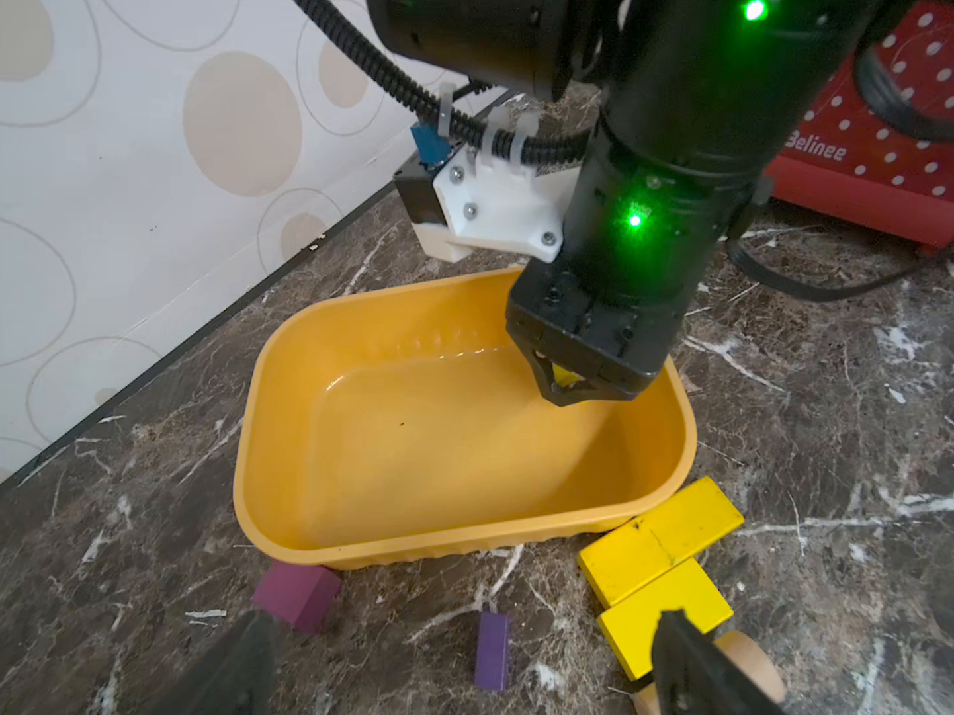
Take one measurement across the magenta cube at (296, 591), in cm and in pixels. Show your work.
Real size: about 3.9 cm
Endpoints: (265, 575), (328, 607)
Size in pixels = sqrt((328 - 265)^2 + (607 - 575)^2) = 71 px
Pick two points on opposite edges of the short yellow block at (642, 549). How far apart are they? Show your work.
Real size: about 9.2 cm
Endpoints: (590, 583), (726, 498)
Size in pixels = sqrt((726 - 590)^2 + (583 - 498)^2) = 160 px
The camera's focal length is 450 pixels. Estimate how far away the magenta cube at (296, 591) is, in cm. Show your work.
Distance from the camera = focal length * real size / size in pixels = 450 * 3.9 / 71 = 24.7 cm
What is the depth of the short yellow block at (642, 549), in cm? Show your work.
Distance from the camera = focal length * real size / size in pixels = 450 * 9.2 / 160 = 25.9 cm
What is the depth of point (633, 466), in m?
0.279
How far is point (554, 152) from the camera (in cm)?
17.7
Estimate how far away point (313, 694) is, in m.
0.239
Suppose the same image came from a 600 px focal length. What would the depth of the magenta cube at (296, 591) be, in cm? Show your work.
Distance from the camera = focal length * real size / size in pixels = 600 * 3.9 / 71 = 33.0 cm
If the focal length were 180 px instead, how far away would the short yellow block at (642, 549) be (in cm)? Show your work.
Distance from the camera = focal length * real size / size in pixels = 180 * 9.2 / 160 = 10.3 cm
